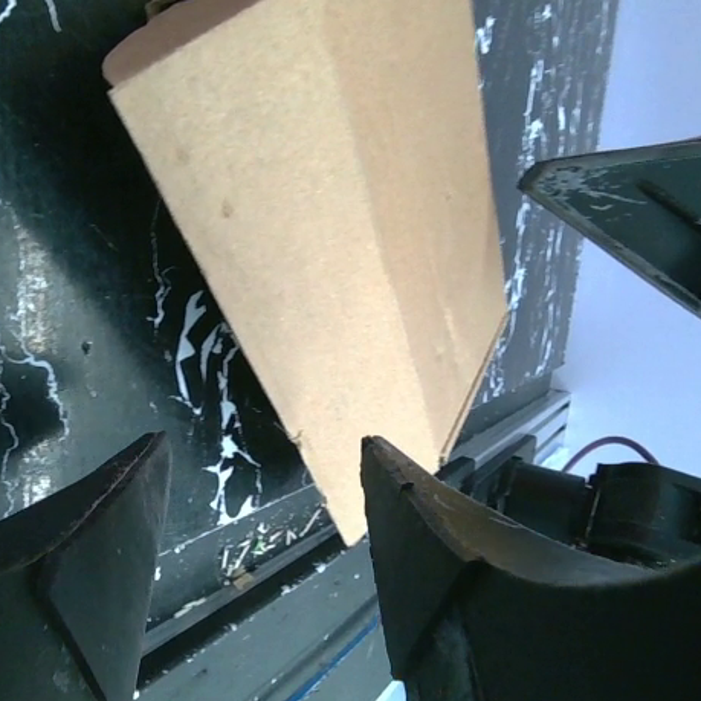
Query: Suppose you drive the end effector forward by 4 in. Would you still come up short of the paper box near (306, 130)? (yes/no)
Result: No.
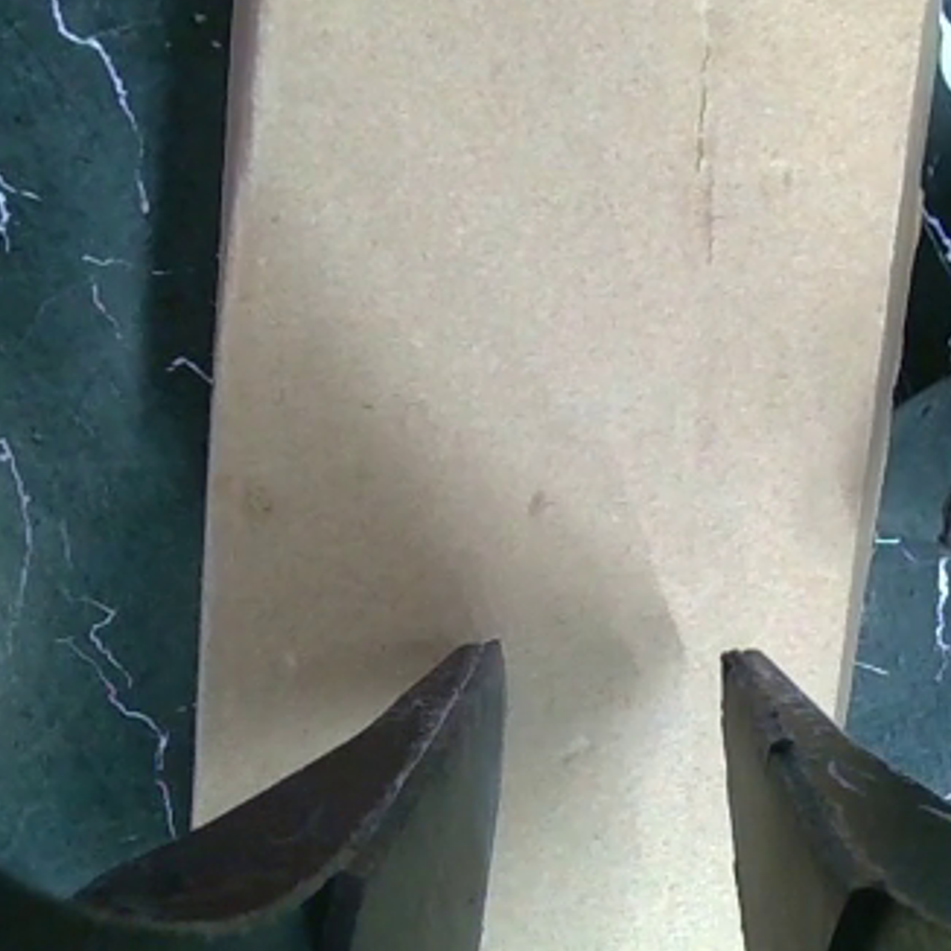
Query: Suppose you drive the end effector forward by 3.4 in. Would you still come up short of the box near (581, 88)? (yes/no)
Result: No.
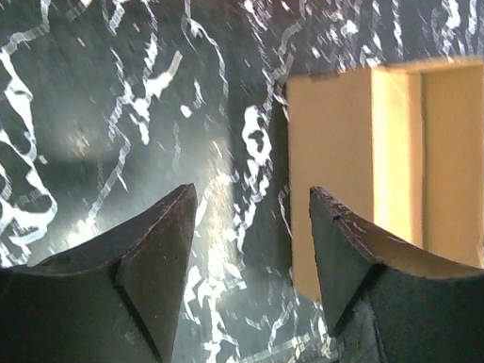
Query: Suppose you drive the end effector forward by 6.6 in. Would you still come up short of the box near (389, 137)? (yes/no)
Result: No.
